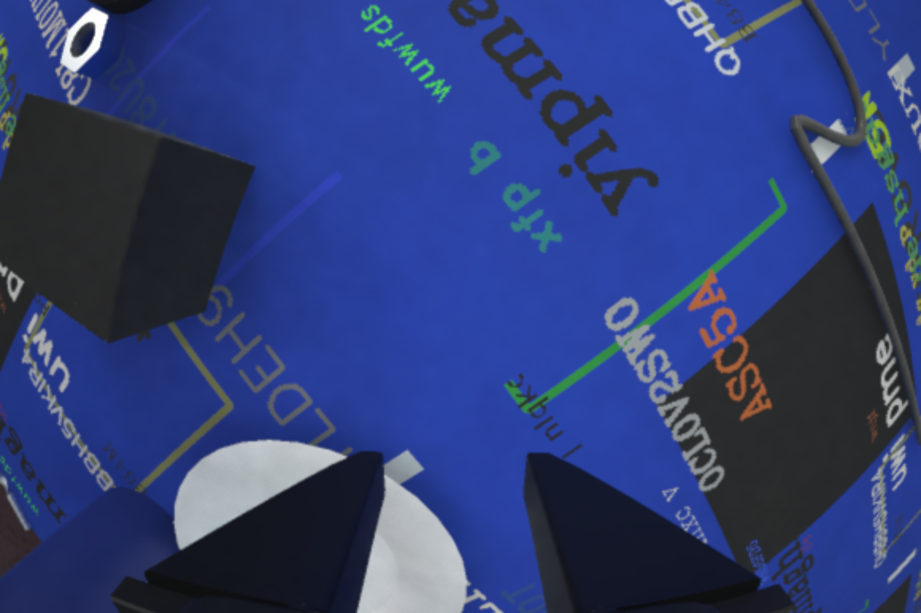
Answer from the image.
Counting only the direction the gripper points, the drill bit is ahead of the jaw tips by 7.1 cm.
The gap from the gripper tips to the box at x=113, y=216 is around 12.0 cm.
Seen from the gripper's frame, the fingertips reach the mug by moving 15.9 cm left, 8.6 cm down and 0.7 cm back.
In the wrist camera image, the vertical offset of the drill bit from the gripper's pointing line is 11.8 cm down.
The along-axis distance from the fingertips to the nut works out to 7.0 cm.
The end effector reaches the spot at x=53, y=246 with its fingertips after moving 13.3 cm left, 5.7 cm up and 1.8 cm forward.
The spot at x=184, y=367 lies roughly 14.6 cm from the fingertips.
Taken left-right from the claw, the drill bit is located 34.3 cm left.
